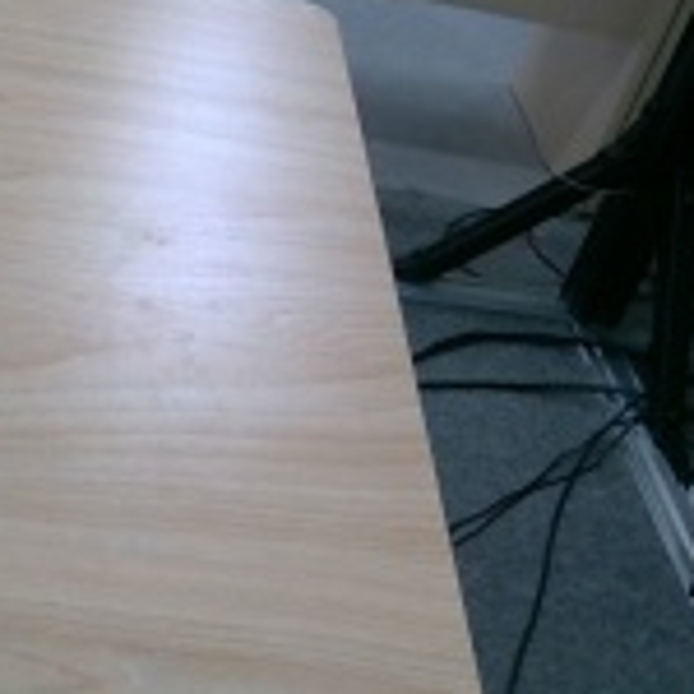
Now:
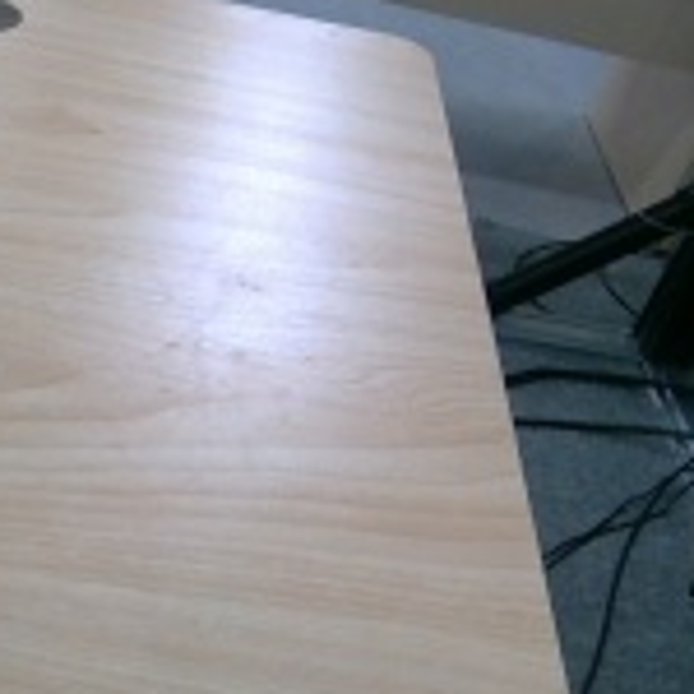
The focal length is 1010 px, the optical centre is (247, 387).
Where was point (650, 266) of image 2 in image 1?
[575, 228]
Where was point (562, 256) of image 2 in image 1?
[489, 222]
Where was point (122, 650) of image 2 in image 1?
[32, 577]
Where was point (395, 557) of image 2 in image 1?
[296, 483]
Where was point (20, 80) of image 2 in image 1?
out of view
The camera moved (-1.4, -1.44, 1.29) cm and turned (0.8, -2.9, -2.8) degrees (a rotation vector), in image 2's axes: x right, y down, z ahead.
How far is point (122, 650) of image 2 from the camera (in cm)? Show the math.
Same point in image 1: (32, 577)
Lens distortion: small
Without the rotation = (32, 577) rotated by (-0.8, 2.9, 2.8) degrees = (75, 580)
Shift in y = 580 - 650 = -70 px
Pixels from centre = 580 - 387 = 193 px
Depth = (focal length · move down - pixels from centre · move ahead) / shift = (1010 · (-1.44) - 193 · 1.29) / (-70) = (-1454.4 - 248.97) / (-70) = -1703.37 / (-70) = 24.3 cm
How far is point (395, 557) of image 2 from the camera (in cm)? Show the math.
Same point in image 1: (296, 483)
Lens distortion: small
Without the rotation = (296, 483) rotated by (-0.8, 2.9, 2.8) degrees = (342, 501)
Shift in y = 501 - 557 = -56 px
Pixels from centre = 501 - 387 = 114 px
Depth = (focal length · move down - pixels from centre · move ahead) / shift = (1010 · (-1.44) - 114 · 1.29) / (-56) = (-1454.4 - 147.06) / (-56) = -1601.46 / (-56) = 28.6 cm
